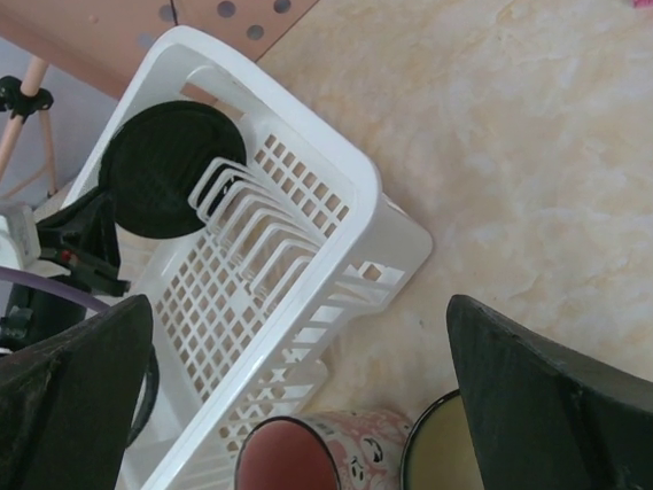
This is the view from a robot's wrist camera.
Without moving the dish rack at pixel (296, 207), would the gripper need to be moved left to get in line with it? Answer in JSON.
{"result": true}
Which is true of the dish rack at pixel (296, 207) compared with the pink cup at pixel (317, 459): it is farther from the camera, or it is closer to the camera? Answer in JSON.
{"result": "farther"}
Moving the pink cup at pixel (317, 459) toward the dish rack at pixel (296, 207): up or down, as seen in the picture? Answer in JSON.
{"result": "up"}
